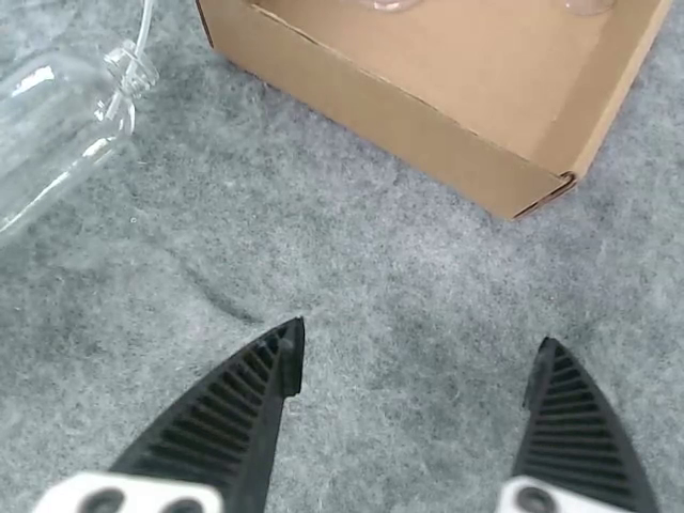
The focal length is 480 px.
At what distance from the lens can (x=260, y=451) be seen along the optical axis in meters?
0.094

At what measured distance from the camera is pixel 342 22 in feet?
0.728

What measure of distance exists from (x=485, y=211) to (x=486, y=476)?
0.109m

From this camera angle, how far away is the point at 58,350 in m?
0.191

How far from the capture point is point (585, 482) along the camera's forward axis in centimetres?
8.4

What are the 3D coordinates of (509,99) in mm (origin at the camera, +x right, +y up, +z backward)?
(71, 71, -220)

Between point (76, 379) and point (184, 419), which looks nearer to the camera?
point (184, 419)

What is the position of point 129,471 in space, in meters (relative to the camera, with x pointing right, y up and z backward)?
(-0.036, -0.035, -0.078)

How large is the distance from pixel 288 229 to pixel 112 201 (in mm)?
74

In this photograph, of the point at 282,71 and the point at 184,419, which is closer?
the point at 184,419

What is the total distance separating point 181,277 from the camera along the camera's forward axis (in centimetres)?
19.9

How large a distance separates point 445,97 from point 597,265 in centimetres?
9.9

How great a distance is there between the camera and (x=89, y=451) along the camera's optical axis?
185 mm

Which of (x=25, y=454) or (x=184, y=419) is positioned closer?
(x=184, y=419)

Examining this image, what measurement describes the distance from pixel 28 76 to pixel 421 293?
7.63 inches

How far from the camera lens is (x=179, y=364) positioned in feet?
0.633

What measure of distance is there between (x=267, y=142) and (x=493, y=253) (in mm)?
109

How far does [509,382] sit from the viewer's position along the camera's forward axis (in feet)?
0.652

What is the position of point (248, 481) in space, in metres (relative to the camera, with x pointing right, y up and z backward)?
(-0.018, -0.039, -0.085)

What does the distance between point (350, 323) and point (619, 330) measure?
0.372 feet

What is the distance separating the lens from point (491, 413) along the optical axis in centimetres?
19.6
